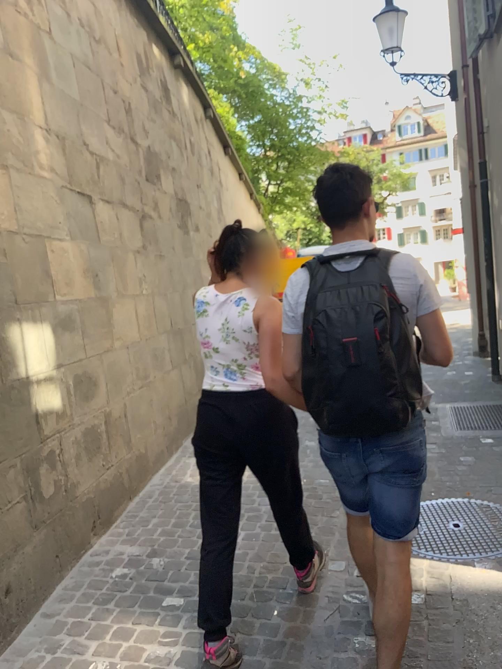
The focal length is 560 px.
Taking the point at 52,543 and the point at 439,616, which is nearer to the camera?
the point at 439,616

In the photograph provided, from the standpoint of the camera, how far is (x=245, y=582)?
2643 millimetres

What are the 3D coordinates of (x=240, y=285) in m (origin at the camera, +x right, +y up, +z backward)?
(-0.04, 0.18, -2.13)

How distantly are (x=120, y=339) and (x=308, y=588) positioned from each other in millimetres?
2145

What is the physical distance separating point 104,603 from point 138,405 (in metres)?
1.81

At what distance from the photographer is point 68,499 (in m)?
2.95

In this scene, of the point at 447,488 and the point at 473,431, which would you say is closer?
the point at 447,488

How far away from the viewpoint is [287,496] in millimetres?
2260

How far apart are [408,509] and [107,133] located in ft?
11.7

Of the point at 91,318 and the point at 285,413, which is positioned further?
the point at 91,318

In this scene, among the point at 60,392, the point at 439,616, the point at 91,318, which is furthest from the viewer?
the point at 91,318

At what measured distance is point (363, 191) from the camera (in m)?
1.77

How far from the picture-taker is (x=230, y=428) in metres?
2.07

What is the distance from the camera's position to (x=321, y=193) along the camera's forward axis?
1.81 metres

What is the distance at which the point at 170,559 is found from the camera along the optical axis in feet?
9.53

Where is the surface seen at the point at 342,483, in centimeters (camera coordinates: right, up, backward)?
(31, -51, -191)

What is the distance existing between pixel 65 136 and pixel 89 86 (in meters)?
0.77

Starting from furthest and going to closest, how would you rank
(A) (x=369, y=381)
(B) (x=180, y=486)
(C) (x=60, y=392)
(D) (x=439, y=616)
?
(B) (x=180, y=486)
(C) (x=60, y=392)
(D) (x=439, y=616)
(A) (x=369, y=381)

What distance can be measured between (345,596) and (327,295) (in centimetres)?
155

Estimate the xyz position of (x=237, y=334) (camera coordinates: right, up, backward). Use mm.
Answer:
(-51, -7, -2049)

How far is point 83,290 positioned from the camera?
3.41 m

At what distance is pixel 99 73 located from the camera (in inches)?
169

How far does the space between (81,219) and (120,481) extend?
5.55 feet
